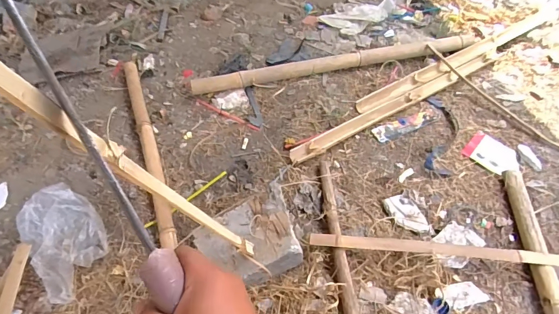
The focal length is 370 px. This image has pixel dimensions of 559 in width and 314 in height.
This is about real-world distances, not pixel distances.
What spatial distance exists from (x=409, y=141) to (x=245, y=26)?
697mm

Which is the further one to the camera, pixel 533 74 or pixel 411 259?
pixel 533 74

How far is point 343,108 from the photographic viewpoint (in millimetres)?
1064

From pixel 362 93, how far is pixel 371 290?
0.580 meters

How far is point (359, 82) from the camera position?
1144mm

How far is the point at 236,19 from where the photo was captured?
1343 mm

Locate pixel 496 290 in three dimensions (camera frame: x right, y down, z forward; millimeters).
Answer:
(439, 271, 759)

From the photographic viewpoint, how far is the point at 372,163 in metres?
0.958

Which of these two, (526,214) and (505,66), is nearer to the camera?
(526,214)

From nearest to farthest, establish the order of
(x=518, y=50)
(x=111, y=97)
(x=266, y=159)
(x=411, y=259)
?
(x=411, y=259)
(x=266, y=159)
(x=111, y=97)
(x=518, y=50)

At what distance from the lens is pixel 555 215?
86.3 cm

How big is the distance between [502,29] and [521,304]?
3.177ft

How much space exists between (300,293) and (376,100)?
0.586 metres

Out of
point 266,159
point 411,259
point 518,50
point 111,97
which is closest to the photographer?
point 411,259

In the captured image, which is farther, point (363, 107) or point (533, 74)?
point (533, 74)

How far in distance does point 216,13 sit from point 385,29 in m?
0.613

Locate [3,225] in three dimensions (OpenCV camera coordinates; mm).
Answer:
(-636, 158, 863)

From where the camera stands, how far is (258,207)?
0.774 metres

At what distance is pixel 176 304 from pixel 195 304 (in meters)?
0.019

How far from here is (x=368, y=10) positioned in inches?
53.91

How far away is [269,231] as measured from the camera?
746mm

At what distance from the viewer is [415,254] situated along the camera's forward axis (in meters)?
0.779

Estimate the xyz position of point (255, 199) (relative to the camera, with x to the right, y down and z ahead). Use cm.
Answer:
(-5.0, 8.8, 78.7)
